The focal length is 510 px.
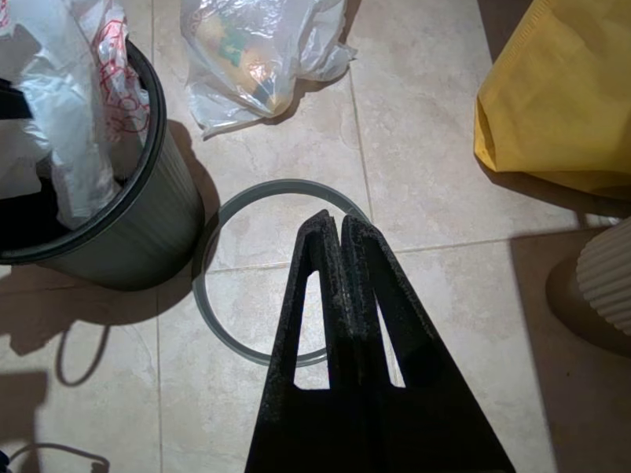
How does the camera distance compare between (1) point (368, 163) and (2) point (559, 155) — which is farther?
(1) point (368, 163)

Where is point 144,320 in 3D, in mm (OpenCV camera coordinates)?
(-228, 113, 667)

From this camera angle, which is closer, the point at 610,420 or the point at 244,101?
the point at 610,420

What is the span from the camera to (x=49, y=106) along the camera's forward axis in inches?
15.05

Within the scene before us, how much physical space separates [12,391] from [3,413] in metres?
0.029

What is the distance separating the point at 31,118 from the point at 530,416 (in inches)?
24.15

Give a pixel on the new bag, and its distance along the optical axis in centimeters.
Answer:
[65,108], 38.8 centimeters

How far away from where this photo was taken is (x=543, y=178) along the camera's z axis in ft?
2.290

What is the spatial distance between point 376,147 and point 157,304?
1.222 feet

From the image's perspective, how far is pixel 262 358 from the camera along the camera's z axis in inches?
25.58

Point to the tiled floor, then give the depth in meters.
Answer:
[442, 162], 0.714 meters

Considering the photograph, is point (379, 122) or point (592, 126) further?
point (379, 122)

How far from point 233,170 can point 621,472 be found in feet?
2.021

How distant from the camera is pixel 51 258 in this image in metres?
0.437

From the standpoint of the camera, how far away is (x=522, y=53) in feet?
1.902

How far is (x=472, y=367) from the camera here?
633 mm

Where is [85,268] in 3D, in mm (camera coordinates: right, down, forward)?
(-231, 32, 500)

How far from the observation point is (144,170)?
0.450m

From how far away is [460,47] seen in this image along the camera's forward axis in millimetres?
762
